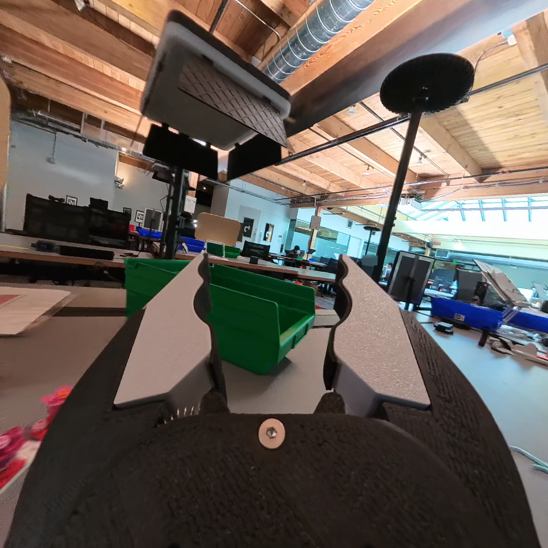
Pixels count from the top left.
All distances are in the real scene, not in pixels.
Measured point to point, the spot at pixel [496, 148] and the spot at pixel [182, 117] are 5.77 meters apart.
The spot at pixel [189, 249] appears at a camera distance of 2.01 meters.
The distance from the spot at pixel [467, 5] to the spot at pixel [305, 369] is 2.35 meters.
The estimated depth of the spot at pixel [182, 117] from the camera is 0.47 meters.
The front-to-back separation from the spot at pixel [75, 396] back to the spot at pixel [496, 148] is 3.99 meters.
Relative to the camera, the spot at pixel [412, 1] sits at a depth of 1.64 meters.
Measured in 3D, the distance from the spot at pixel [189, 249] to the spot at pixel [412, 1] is 2.48 meters.
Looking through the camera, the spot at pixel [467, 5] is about 1.40 meters away.
